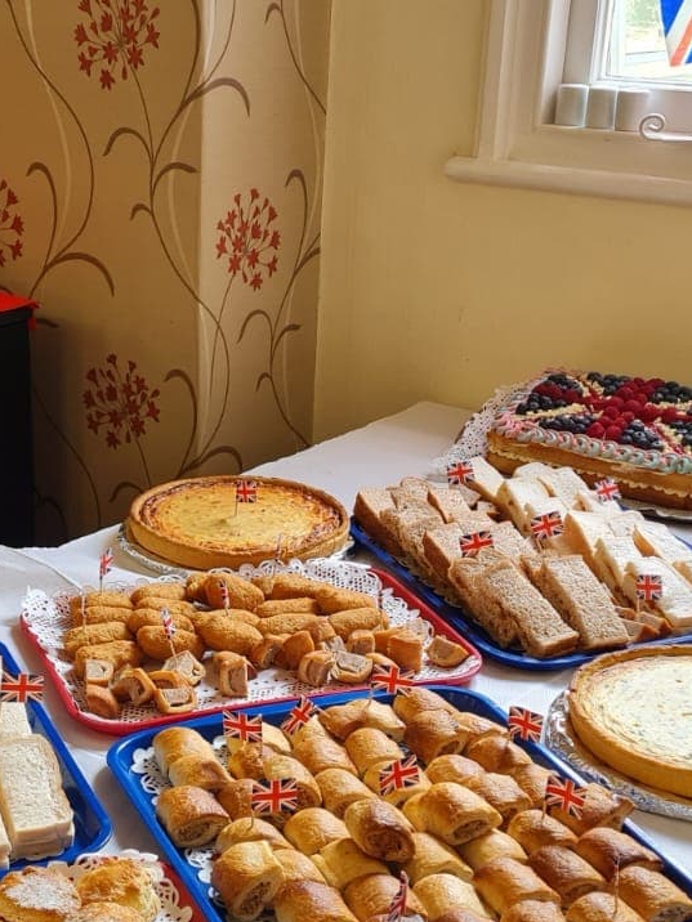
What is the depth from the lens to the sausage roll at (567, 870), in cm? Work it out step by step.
Edges: (530, 855), (606, 889)
Real span parallel to the image plane: about 6.4 cm
Span in pixels = sqrt((606 - 530)^2 + (889 - 855)^2) = 83 px
Focal length: about 1410 px
Depth = focal length * real span / span in pixels = 1410 * 6.4 / 83 = 108.7 cm
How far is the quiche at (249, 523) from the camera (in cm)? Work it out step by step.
Edges: (124, 527), (348, 517)
Real span parallel to the image plane: about 27.9 cm
Span in pixels = sqrt((348 - 124)^2 + (527 - 517)^2) = 224 px
Depth = focal length * real span / span in pixels = 1410 * 27.9 / 224 = 175.6 cm
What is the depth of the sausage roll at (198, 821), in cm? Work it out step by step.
Edges: (158, 817), (230, 817)
Real span parallel to the image plane: about 5.8 cm
Span in pixels = 230 - 158 = 72 px
Depth = focal length * real span / span in pixels = 1410 * 5.8 / 72 = 113.6 cm
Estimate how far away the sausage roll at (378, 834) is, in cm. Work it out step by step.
Edges: (345, 825), (412, 825)
Real span parallel to the image plane: about 5.3 cm
Span in pixels = 412 - 345 = 67 px
Depth = focal length * real span / span in pixels = 1410 * 5.3 / 67 = 111.5 cm
